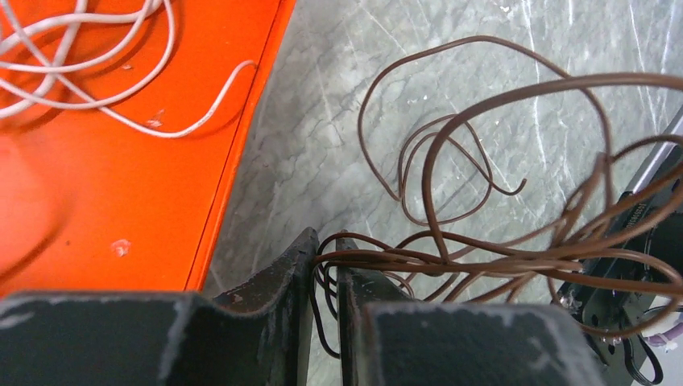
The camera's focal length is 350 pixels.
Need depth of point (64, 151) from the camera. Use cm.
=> I'd estimate 12.2 cm.
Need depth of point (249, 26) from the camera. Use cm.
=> I'd estimate 14.7 cm.
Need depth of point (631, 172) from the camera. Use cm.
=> I'd estimate 28.0 cm.
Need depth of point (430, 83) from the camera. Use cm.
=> I'd estimate 19.1 cm.
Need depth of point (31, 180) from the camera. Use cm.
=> I'd estimate 11.9 cm.
